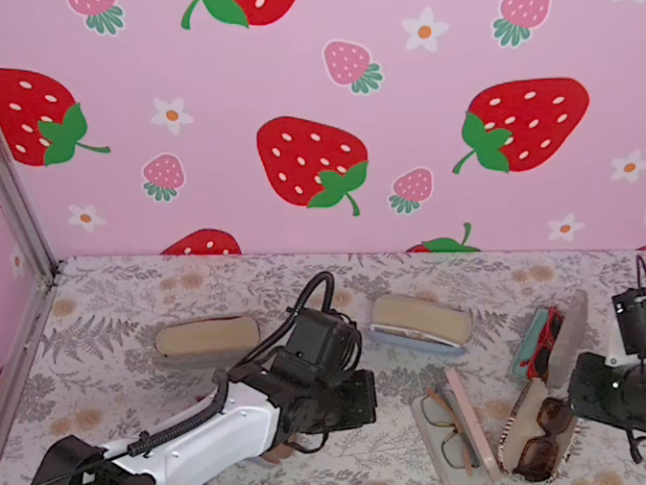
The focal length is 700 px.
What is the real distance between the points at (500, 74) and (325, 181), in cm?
31.8
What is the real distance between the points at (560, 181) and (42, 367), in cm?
88.4
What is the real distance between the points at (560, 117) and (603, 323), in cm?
33.9
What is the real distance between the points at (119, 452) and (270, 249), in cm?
77.3
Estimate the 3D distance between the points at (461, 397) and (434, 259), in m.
0.343
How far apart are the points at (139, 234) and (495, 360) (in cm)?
64.2
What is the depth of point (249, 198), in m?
1.177
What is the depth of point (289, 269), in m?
1.236
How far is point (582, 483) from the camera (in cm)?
97.0
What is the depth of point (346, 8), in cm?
93.4
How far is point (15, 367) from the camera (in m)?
1.155
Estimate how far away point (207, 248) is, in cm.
124.3
